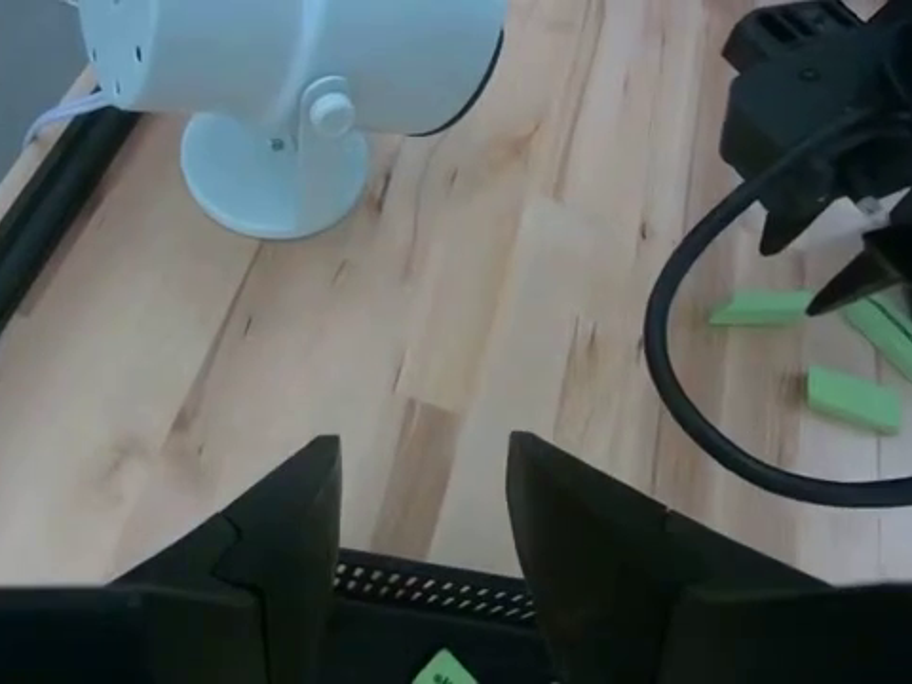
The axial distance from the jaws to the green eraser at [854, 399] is 20.6 cm.
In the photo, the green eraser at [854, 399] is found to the right of the gripper.
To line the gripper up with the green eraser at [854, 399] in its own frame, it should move 25.0 cm to the right and 8.4 cm down.
